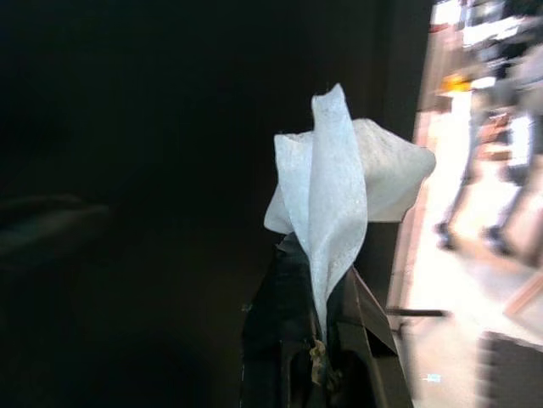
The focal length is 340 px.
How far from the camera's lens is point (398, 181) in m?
0.101

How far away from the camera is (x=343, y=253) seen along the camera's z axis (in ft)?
0.241

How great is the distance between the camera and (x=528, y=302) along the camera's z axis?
1.106 metres

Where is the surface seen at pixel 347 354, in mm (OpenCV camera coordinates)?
(13, 28, 62)

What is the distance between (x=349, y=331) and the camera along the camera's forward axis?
2.57 inches

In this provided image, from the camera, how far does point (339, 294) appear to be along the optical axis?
72 mm

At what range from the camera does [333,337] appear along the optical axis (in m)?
0.066

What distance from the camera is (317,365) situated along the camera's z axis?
0.063 meters

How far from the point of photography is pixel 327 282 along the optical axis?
73mm

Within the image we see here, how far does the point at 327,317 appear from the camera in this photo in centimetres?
6.9
